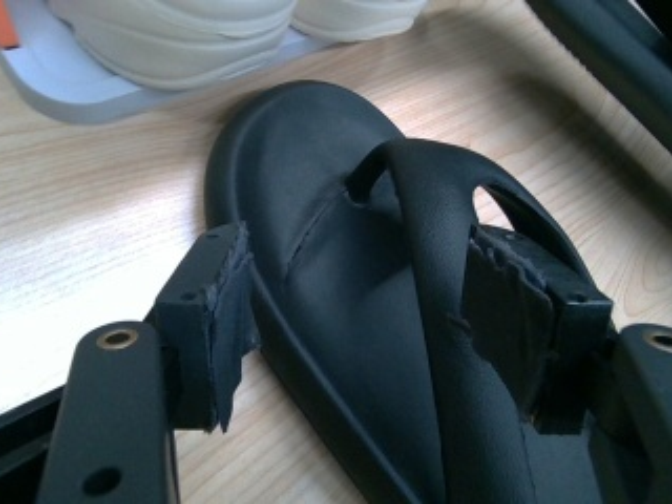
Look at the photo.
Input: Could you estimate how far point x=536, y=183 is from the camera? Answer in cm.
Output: 27.7 cm
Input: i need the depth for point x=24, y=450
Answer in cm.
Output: 6.1 cm
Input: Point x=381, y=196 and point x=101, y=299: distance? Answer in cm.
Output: 11.6 cm
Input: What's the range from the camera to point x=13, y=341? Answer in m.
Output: 0.135 m
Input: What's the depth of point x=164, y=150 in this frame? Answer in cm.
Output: 18.1 cm
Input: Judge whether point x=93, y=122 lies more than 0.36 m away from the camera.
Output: nope
